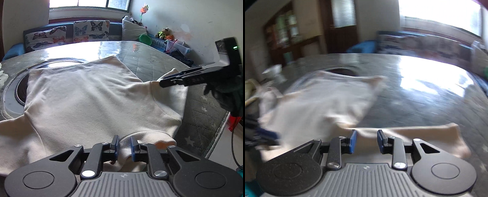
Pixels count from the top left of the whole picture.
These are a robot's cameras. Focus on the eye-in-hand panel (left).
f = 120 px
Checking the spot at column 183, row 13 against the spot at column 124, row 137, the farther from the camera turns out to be the spot at column 183, row 13.
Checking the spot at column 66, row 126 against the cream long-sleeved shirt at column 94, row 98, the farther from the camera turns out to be the cream long-sleeved shirt at column 94, row 98.
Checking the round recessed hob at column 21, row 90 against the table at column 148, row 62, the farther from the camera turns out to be the table.
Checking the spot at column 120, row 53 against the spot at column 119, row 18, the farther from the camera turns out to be the spot at column 119, row 18.
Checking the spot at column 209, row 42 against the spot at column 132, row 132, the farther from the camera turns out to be the spot at column 209, row 42.
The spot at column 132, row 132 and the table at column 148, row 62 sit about three hundred seventy-one millimetres from each other.
